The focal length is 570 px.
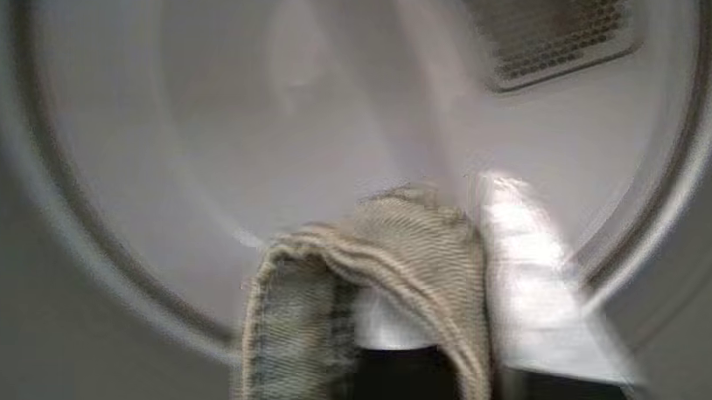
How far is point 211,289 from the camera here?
22.92 inches

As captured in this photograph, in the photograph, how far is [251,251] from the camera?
0.578 meters

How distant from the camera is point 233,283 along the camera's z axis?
1.907ft

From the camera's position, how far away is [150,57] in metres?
0.520

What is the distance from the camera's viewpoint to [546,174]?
555 mm

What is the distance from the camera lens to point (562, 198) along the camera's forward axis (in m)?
0.561

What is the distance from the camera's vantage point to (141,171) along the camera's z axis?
546 millimetres

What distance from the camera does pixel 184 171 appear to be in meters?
0.557

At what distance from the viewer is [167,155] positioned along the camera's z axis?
55.0 centimetres
